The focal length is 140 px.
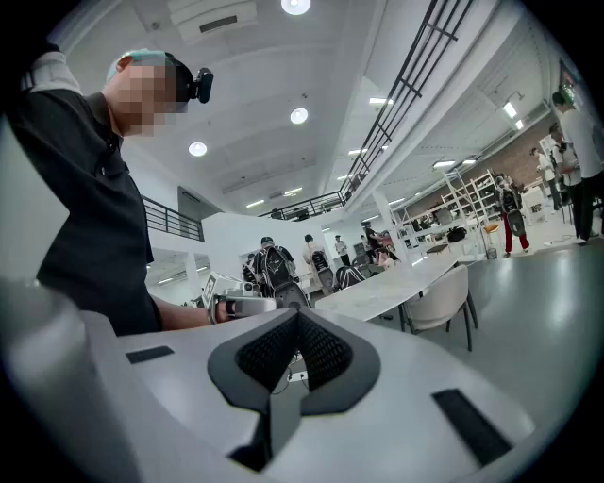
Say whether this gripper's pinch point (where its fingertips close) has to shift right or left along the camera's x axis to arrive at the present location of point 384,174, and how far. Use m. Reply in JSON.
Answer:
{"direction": "right", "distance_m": 2.172}

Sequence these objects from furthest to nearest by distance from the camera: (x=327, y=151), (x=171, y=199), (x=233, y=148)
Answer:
(x=327, y=151)
(x=233, y=148)
(x=171, y=199)

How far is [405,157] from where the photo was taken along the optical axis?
2.357 metres

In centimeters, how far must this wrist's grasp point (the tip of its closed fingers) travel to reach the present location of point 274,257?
160.3

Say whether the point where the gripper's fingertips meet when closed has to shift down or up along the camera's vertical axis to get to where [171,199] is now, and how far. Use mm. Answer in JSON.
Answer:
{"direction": "up", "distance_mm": 1359}

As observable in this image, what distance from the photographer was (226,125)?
349.3cm

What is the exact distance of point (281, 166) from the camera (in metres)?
6.388

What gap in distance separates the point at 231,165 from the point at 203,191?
1654 mm

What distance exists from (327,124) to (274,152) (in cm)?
238.4

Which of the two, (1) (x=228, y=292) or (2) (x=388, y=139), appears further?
(2) (x=388, y=139)

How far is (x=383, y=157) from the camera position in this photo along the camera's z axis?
9.435 ft

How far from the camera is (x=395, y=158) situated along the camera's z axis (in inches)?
102.59

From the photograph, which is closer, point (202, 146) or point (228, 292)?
point (228, 292)

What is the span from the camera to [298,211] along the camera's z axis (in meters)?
6.915

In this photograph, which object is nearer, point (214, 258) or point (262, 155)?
point (214, 258)

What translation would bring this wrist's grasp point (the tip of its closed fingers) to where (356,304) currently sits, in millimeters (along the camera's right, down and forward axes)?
(363, 369, 736)

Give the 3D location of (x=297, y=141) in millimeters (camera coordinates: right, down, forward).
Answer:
(-153, -3994, 5154)

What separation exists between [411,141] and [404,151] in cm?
30.5

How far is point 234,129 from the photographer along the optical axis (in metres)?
3.738

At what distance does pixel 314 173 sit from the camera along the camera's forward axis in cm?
769.0

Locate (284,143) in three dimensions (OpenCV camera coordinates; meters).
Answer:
(-0.684, -3.858, 5.083)

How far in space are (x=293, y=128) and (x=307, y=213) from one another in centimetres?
372.3

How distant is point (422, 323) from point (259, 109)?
564.8cm

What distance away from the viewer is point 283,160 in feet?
19.789

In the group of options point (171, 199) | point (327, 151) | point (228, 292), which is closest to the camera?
point (228, 292)

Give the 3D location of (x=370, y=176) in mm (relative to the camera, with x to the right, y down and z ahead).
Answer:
(2010, -1826, 3715)

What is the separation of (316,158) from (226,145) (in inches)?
166.59
